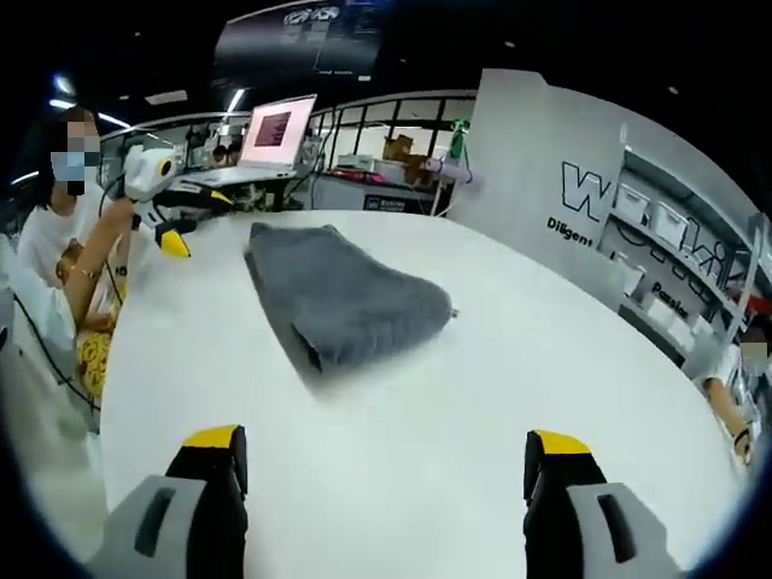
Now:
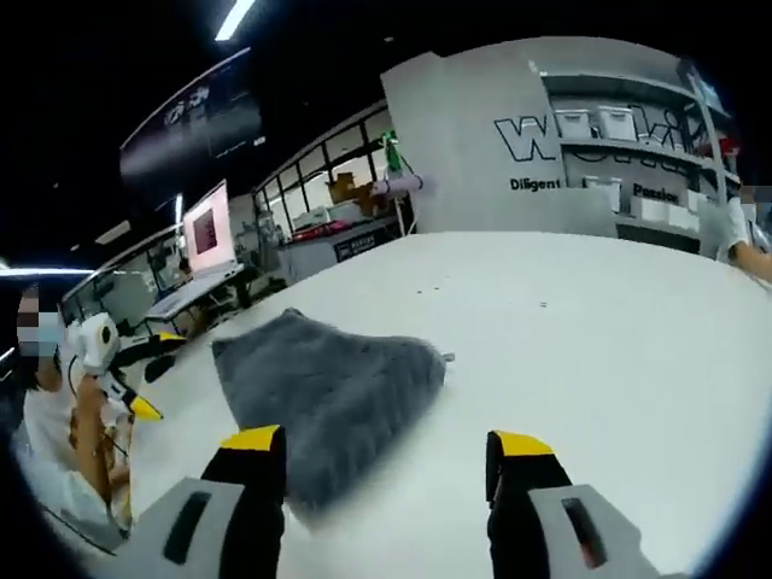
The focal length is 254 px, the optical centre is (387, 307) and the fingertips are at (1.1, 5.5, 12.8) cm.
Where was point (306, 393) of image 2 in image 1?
[338, 290]
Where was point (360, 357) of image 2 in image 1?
[391, 281]
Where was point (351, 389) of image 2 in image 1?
[379, 299]
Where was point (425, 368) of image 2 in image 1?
[441, 309]
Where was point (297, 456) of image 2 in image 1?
[326, 325]
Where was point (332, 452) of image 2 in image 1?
[361, 331]
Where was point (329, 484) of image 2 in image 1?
[352, 350]
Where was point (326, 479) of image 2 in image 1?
[349, 346]
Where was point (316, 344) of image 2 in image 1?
[351, 259]
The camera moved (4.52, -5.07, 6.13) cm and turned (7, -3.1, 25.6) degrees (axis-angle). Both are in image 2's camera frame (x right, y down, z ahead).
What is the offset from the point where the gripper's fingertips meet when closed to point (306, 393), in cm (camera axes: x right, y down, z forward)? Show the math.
In image 1: (338, 290)
Lens distortion: too large to triangulate
Depth by eye ≈ 24.3 cm
Right of the camera ≈ -8.3 cm
Down from the camera ≈ 8.9 cm
From the fingertips = (right, down, depth) − fingertips = (-8.3, 8.9, 24.3) − (1.1, 5.5, 12.8) = (-9.4, 3.4, 11.5) cm
Would closing now pinch that exact spot? no
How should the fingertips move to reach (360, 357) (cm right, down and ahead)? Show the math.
In image 1: (391, 281)
Lens distortion: small
With the camera's turn undone = (391, 281) rotated by (-7, 3.1, -25.6) degrees = (399, 309)
Shift in y = 309 − 357 = -48 px
Pixels from centre = 309 − 307 = 2 px
Depth = (focal length × move down − pixels from centre × move ahead) / shift = (254 × (-5.07) − 2 × 6.13) / (-48) = (-1287.78 − 12.26) / (-48) = -1300.04 / (-48) = 27.1 cm
Right of the camera = (x − centre x) × depth / focal length = (360 − 387) × 27.1 / 254 = -2.9 cm
Down from the camera = (y − centre y) × depth / focal length = (357 − 307) × 27.1 / 254 = 5.3 cm
From the fingertips = (right, down, depth) − fingertips = (-2.9, 5.3, 27.1) − (1.1, 5.5, 12.8) = (-4.0, -0.2, 14.3) cm
Would closing now pinch that exact spot? no
